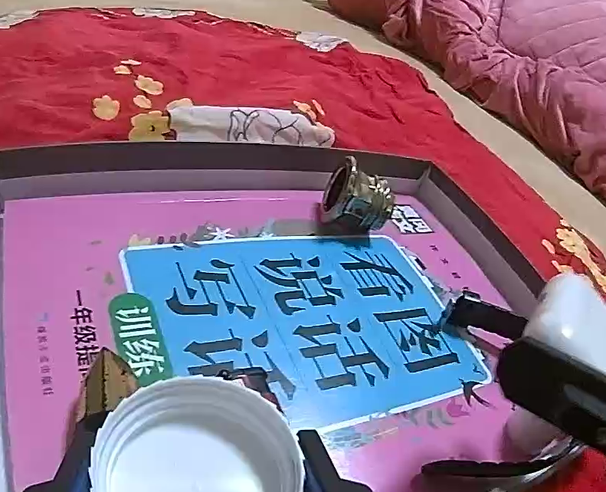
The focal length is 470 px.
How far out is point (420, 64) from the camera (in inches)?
33.91

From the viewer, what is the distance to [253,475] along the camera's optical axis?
104mm

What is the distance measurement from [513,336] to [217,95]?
29.6 centimetres

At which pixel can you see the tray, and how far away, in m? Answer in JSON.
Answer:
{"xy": [472, 215], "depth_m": 0.318}

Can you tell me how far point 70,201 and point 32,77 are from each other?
182mm

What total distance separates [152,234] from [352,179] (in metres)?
0.112

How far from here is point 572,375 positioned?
10.8 centimetres

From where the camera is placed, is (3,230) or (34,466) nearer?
(34,466)

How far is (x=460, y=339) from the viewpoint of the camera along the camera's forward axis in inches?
9.58

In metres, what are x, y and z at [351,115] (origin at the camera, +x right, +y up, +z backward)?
(0.053, 0.133, -0.469)

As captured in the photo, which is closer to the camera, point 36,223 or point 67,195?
point 36,223

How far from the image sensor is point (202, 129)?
325mm

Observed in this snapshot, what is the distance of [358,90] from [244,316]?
15.92 inches

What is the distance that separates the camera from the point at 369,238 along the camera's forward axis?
0.955 ft

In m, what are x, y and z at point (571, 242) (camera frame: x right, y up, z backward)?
(0.268, 0.014, -0.412)

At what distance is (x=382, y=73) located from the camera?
0.600 meters

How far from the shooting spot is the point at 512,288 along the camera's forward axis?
0.934 feet

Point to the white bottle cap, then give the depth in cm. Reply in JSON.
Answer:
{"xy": [195, 480], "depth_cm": 9.9}

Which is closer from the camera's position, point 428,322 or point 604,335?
point 604,335
